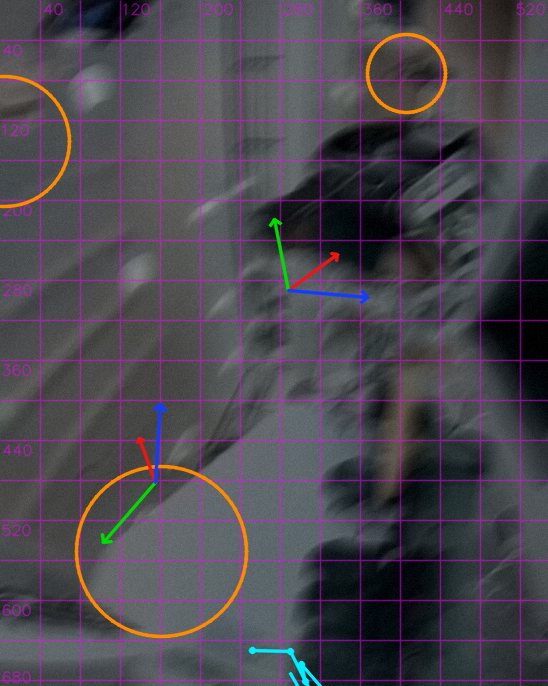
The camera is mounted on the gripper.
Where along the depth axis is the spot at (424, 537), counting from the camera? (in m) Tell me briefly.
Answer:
The depth of the spot at (424, 537) is 2.64 m.
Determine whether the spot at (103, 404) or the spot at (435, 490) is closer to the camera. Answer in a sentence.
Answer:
Looking at the spot at (103, 404) and the spot at (435, 490), the camera sits closer to the spot at (435, 490).
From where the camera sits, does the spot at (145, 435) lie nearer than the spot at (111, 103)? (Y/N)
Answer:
N
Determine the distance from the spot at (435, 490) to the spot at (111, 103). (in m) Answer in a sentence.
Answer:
A straight line from the spot at (435, 490) to the spot at (111, 103) would be 7.62 m long.
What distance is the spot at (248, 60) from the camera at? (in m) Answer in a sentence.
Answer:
In camera coordinates, the spot at (248, 60) has a depth of 3.60 m.
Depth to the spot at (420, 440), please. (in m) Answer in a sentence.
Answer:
The z-distance from the camera to the spot at (420, 440) is 3.90 m.
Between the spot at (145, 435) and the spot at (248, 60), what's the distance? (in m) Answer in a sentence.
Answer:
Taking depth into account, the spot at (145, 435) and the spot at (248, 60) are 8.33 m apart.
